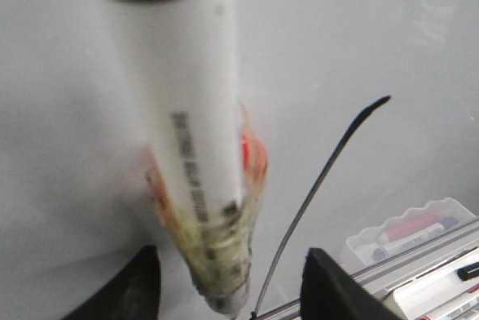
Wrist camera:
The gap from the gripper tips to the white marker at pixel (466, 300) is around 446mm.
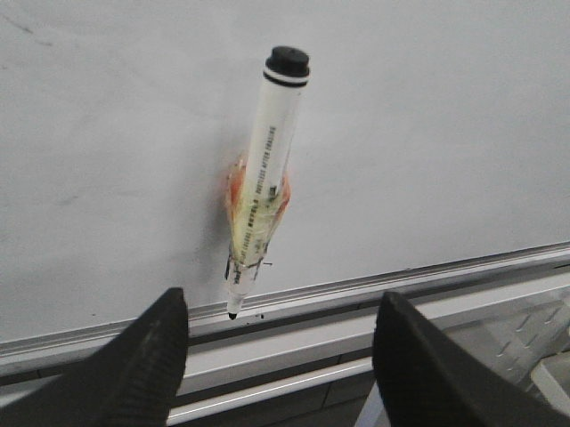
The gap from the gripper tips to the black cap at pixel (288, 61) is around 78mm.
